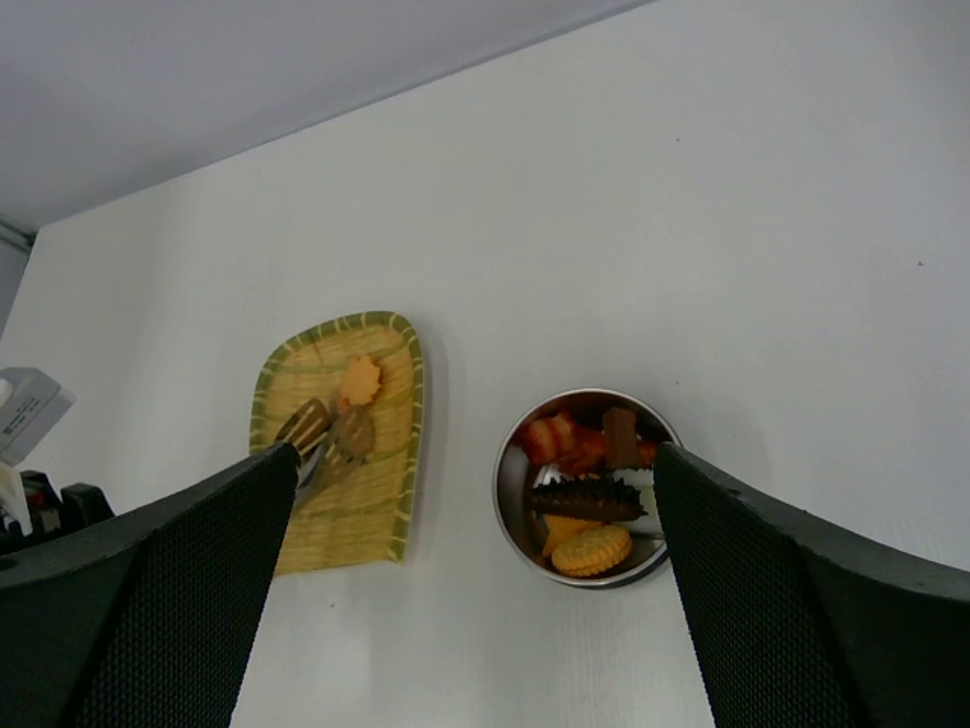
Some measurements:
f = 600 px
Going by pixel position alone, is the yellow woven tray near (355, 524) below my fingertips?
yes
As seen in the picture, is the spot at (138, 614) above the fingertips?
no
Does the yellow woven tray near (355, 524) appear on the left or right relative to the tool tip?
left
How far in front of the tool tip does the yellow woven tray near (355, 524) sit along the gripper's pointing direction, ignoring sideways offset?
approx. 11.9 centimeters
